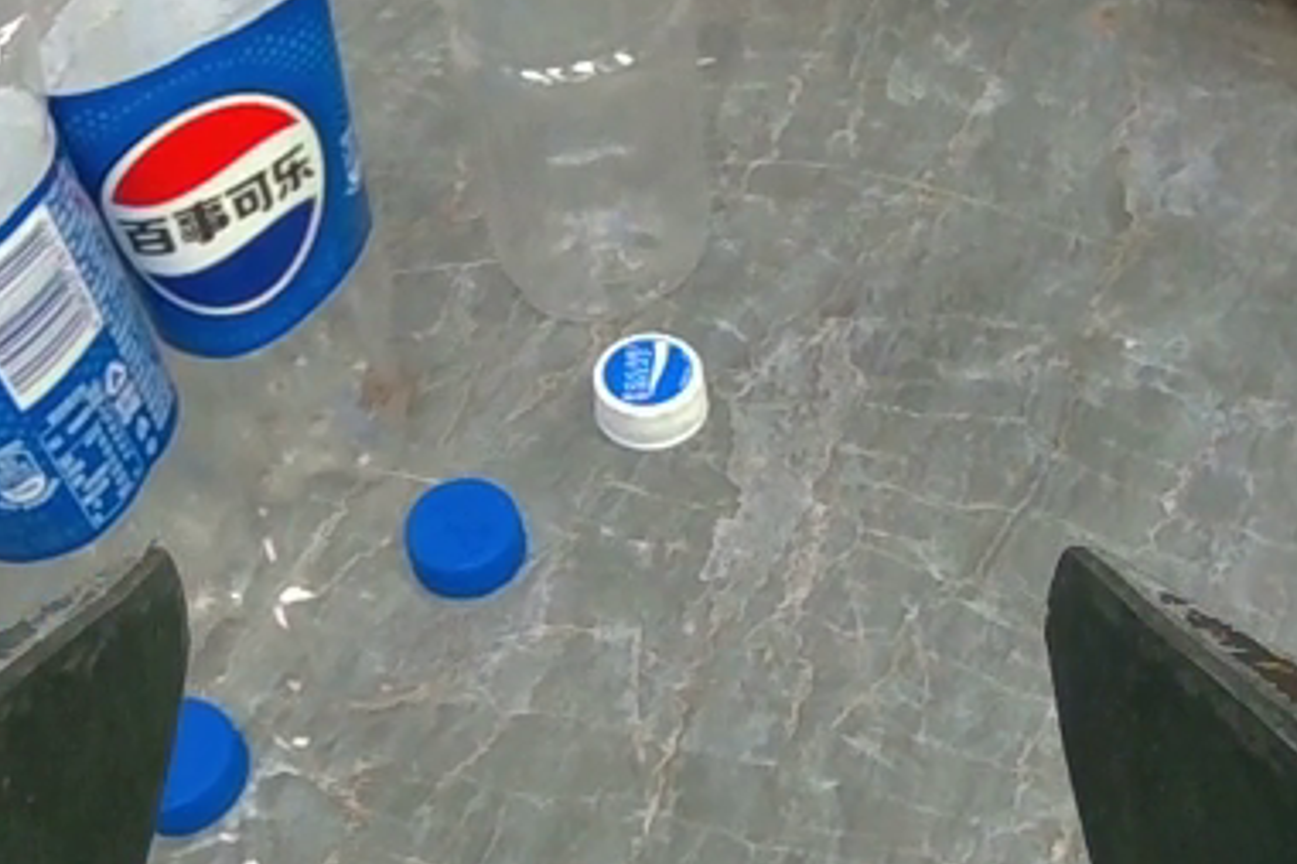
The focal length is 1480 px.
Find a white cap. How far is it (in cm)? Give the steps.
Position in the image: (650, 370)
Edges: (651, 332), (651, 449)
Size in pixels = 449 - 332 = 117 px
Physical size ≈ 3.2 cm
Depth = focal length * physical size / size in pixels = 1480 * 3.2 / 117 = 40.5 cm
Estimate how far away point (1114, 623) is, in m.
0.13
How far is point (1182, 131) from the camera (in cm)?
46.6
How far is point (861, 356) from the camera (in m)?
0.41
